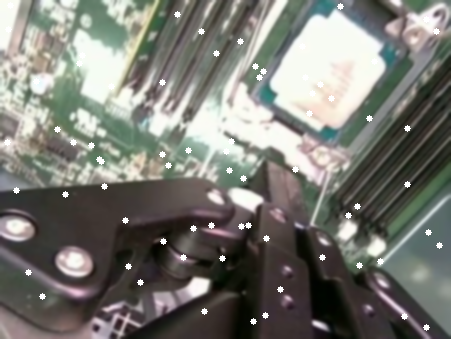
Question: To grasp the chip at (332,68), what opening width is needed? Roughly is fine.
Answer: 43 mm.

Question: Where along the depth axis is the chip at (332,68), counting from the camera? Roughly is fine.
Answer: 194 mm.

